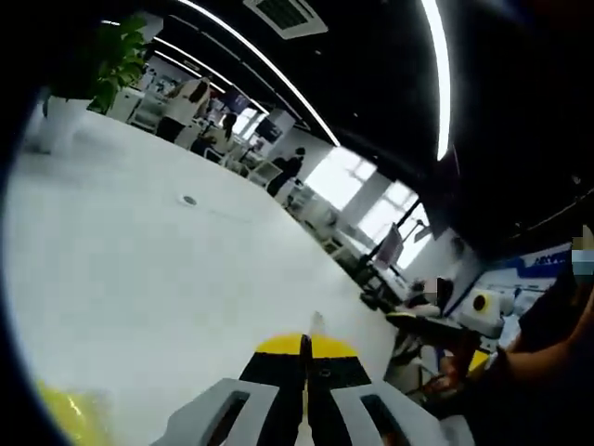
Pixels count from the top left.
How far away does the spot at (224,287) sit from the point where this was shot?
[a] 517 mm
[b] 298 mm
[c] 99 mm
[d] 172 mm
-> b
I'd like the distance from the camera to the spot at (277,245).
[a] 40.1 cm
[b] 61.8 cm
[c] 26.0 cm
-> b
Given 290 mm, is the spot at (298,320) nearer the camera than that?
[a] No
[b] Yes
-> a
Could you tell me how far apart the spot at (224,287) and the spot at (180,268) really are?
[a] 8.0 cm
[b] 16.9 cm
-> a
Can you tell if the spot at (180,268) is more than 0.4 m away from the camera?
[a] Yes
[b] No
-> b
